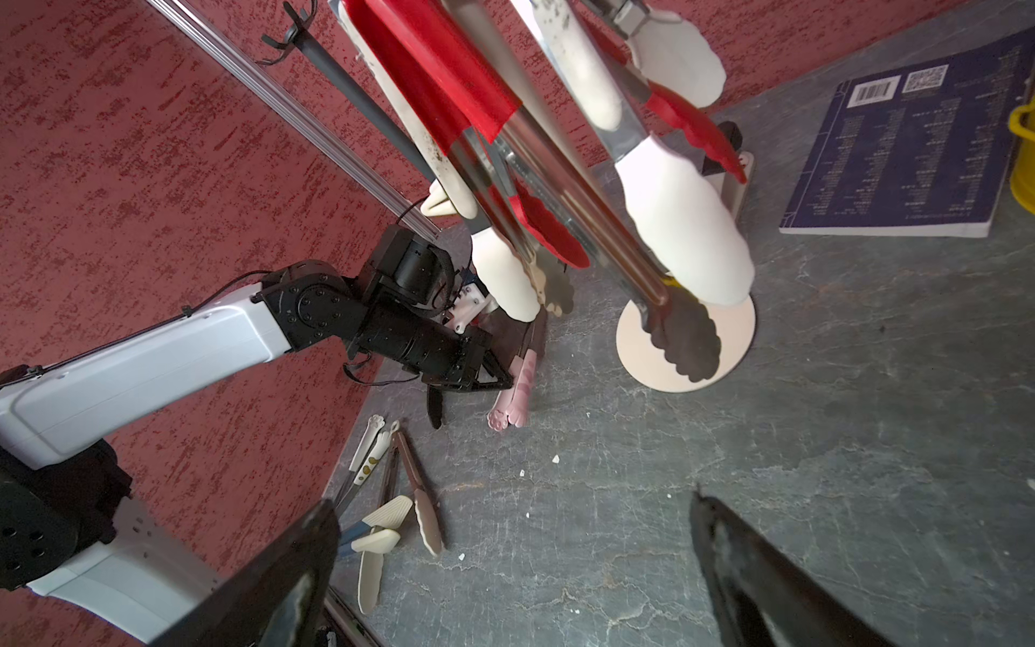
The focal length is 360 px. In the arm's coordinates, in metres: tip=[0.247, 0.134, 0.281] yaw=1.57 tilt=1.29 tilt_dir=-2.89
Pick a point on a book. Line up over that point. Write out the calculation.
Book: pixel (907, 165)
Spot straight below the gripper: (763, 616)
Offset right in the picture ≈ 0.234 m
Offset up in the picture ≈ 0.280 m
Picture right, in the arm's axes = (cos(yaw), sin(yaw)) = (cos(1.57), sin(1.57)) = (0.001, 1.000)
Picture up, in the arm's axes = (-sin(yaw), cos(yaw)) = (-1.000, 0.001)
Move = offset right · picture right + offset up · picture up = 0.234 · (0.001, 1.000) + 0.280 · (-1.000, 0.001) = (-0.280, 0.234) m
Target = tip + move = (0.247, 0.134) + (-0.280, 0.234) = (-0.033, 0.368) m
Distance to move = √((-0.280)² + 0.234²) = 0.365 m
Lined up to begin with (within 0.02 m)? 0.365 ≥ 0.02, so no
